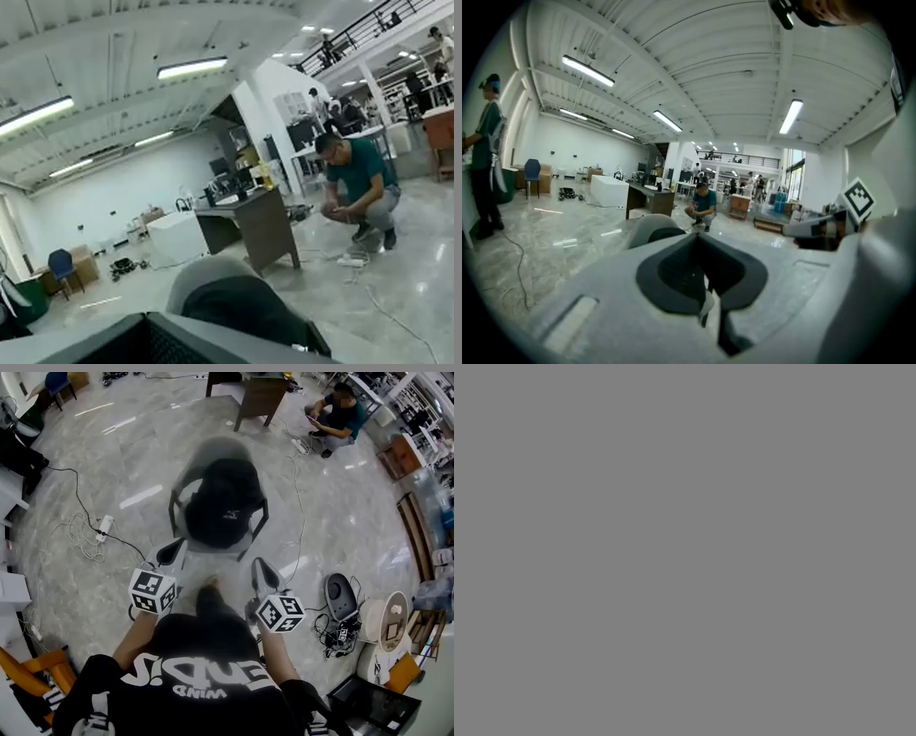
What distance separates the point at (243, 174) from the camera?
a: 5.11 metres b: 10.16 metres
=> a
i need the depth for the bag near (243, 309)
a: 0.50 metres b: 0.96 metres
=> a
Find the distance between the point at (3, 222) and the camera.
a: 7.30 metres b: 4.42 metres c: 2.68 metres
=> c
